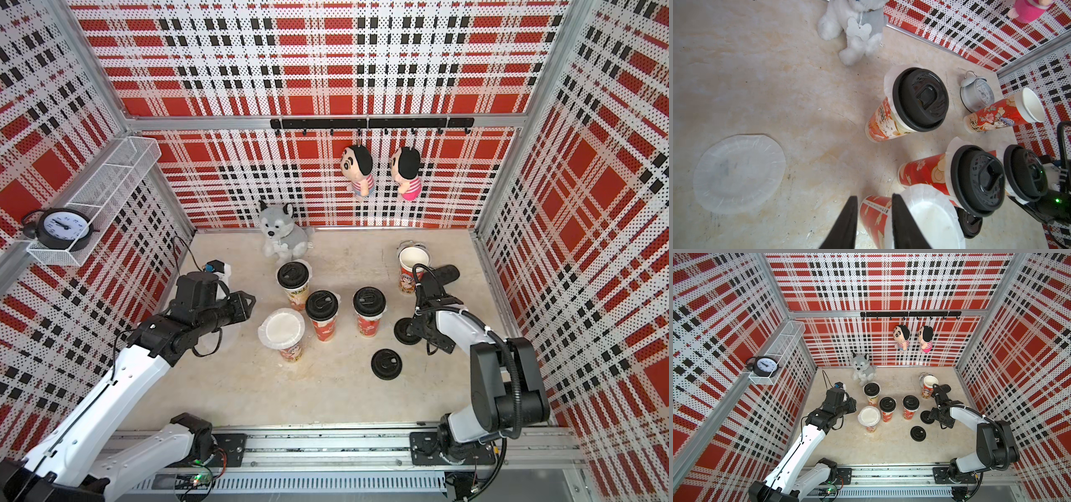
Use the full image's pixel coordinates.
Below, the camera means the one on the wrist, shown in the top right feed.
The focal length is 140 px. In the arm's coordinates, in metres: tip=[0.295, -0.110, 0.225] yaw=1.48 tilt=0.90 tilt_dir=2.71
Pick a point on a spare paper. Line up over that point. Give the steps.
Spare paper: pixel (739, 172)
Going straight down, the gripper lands at: (832, 186)
Gap right in the picture ~ -0.154 m
Gap up in the picture ~ 0.024 m
Picture right, in the arm's axes = (cos(yaw), sin(yaw)) = (cos(1.48), sin(1.48)) = (0.091, 0.996)
Picture up, in the arm's axes = (-sin(yaw), cos(yaw)) = (-0.996, 0.091)
Move = gap right * picture right + gap up * picture up = -0.154 * (0.091, 0.996) + 0.024 * (-0.996, 0.091) = (-0.038, -0.151) m
New position = tip + move = (0.295, -0.110) + (-0.038, -0.151) = (0.257, -0.261) m
Length of the move = sqrt((-0.038)**2 + (-0.151)**2) = 0.156 m
Lined up already (within 0.02 m)? 0.156 >= 0.02, so no
